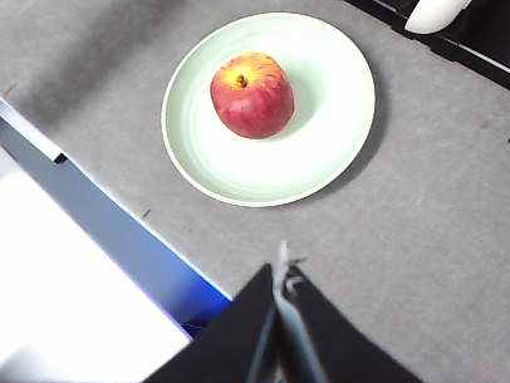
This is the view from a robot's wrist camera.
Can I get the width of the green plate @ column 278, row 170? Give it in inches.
7.8 in, roughly.
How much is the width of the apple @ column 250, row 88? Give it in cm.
About 6.7 cm across.
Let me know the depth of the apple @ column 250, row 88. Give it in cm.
About 47.7 cm.
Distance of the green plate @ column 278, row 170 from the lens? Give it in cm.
Maybe 51.7 cm.
